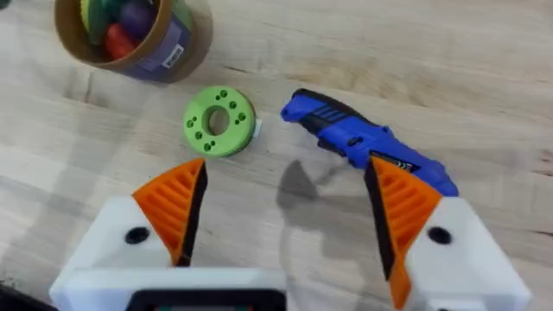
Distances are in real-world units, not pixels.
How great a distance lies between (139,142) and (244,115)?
6.31 inches

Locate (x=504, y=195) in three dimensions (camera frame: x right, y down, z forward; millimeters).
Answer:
(240, 48, 338)

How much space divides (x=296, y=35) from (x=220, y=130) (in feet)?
0.503

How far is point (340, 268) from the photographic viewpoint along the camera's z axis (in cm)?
36.7

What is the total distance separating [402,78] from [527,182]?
172 millimetres

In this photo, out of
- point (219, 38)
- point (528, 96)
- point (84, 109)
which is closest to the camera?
point (528, 96)

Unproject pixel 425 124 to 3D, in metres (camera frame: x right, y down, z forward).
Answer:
(0.165, -0.029, 0.359)

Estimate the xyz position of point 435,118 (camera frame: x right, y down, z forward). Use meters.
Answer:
(0.175, -0.036, 0.357)

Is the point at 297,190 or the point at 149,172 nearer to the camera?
the point at 297,190

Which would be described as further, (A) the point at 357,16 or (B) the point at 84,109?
(B) the point at 84,109

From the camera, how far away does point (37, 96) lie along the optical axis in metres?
0.472

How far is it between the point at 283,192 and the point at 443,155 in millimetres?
187

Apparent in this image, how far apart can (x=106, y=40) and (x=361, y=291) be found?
16.61 inches

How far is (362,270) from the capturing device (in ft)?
1.188

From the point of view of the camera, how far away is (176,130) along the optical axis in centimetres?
42.2

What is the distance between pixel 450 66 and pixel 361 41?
0.104 m

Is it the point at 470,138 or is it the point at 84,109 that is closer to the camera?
the point at 470,138

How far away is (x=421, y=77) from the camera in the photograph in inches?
14.29

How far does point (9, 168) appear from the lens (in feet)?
1.556

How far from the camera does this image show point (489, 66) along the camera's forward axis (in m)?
0.349

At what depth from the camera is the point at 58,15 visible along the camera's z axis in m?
0.356

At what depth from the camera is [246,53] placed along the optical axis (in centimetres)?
40.8

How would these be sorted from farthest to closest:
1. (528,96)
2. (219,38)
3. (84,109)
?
(84,109), (219,38), (528,96)
